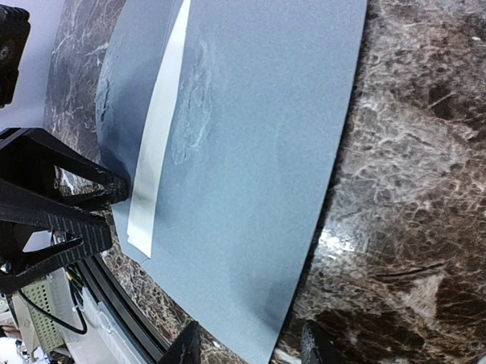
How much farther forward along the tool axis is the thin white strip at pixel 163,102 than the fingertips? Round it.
8 centimetres
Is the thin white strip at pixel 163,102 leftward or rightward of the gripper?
Left
